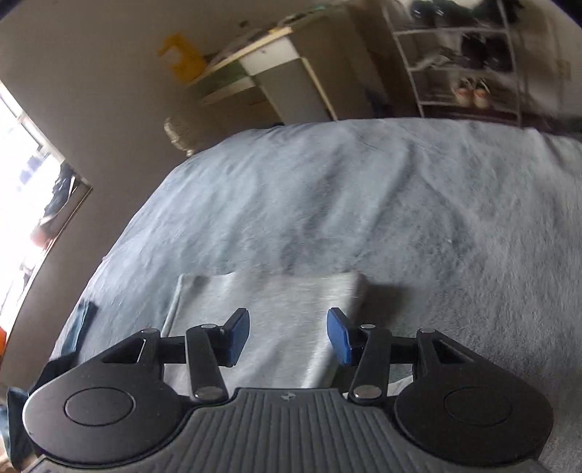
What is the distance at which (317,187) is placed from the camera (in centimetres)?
35.0

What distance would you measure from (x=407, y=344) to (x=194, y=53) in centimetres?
150.9

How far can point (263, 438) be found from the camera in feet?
0.145

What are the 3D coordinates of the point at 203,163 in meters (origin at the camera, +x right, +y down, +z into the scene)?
(-0.220, -0.222, 0.648)

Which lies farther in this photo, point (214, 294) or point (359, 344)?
point (214, 294)

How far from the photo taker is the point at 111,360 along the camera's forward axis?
0.068 m

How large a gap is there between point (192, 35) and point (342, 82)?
100.0 cm

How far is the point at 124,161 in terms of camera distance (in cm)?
118.9

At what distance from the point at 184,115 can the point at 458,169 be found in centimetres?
148.8

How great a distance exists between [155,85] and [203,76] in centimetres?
33.1

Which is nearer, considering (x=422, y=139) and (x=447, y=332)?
(x=447, y=332)

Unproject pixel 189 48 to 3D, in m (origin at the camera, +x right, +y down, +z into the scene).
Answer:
(-0.505, -1.017, 1.027)

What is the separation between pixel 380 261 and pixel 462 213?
0.312 ft

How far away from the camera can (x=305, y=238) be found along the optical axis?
0.989ft

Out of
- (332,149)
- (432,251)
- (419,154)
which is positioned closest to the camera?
(432,251)

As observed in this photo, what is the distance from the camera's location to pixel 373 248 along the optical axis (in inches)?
9.74

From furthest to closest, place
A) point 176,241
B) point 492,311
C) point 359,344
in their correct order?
point 176,241 > point 492,311 > point 359,344

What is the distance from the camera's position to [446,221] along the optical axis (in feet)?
0.731

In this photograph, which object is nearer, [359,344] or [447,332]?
[359,344]

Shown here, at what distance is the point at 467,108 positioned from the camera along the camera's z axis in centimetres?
80.8

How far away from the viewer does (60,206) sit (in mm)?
1108

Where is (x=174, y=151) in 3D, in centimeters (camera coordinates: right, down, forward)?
(-64.1, -55.0, 134.8)

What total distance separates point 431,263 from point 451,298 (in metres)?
0.037
